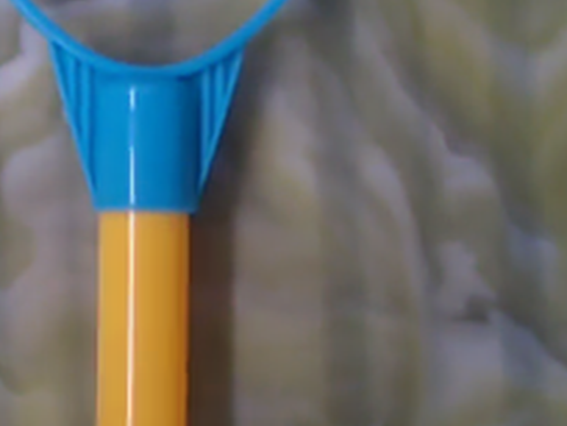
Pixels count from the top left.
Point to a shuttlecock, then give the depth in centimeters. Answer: The camera can't see the shuttlecock from here.
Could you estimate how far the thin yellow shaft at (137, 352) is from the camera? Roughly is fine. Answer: 26 cm.
